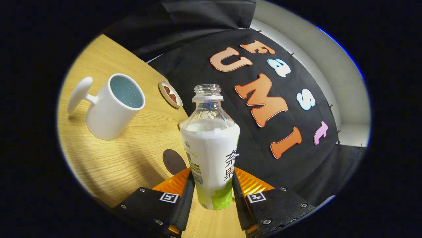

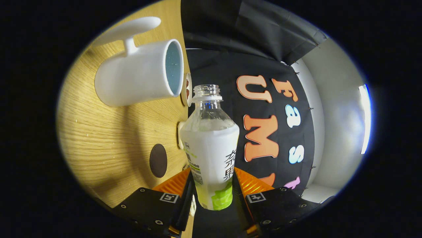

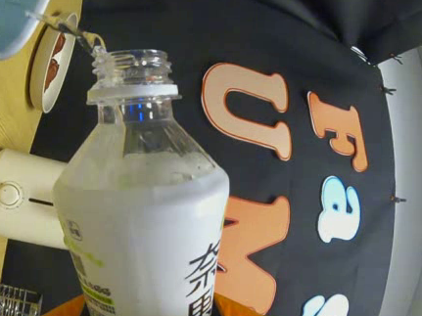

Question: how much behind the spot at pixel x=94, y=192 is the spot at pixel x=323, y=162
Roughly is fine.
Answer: Roughly 96 centimetres

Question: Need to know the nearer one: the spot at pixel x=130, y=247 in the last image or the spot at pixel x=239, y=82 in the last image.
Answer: The spot at pixel x=130, y=247 in the last image

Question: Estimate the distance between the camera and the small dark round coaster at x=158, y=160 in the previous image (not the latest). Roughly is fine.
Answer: Roughly 24 centimetres

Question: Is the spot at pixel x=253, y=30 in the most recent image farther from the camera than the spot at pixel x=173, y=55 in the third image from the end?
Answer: Yes

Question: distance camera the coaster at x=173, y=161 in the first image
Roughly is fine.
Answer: Roughly 28 centimetres

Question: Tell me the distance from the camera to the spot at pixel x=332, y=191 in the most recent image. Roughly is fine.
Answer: Roughly 103 centimetres

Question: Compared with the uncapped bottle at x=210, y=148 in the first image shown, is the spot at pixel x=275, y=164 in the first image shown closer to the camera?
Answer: No

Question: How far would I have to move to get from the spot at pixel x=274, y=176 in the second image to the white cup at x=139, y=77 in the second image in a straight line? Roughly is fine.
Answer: Roughly 98 centimetres

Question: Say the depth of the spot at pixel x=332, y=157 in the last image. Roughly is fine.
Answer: Roughly 108 centimetres

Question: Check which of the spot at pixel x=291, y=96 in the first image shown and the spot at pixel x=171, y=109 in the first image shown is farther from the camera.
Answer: The spot at pixel x=291, y=96 in the first image shown

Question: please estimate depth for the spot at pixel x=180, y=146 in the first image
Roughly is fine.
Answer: Roughly 36 centimetres

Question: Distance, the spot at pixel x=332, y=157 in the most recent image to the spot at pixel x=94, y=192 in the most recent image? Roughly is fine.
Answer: Roughly 110 centimetres

